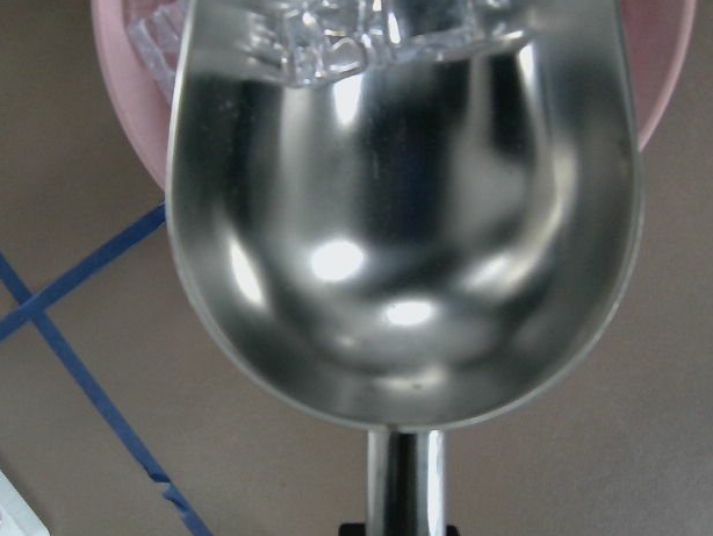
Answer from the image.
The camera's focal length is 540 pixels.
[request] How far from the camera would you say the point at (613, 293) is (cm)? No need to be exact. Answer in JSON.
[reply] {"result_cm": 12}
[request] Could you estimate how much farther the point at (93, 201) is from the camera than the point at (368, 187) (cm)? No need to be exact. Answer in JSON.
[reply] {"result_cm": 16}
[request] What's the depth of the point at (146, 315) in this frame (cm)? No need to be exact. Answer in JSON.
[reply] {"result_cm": 30}
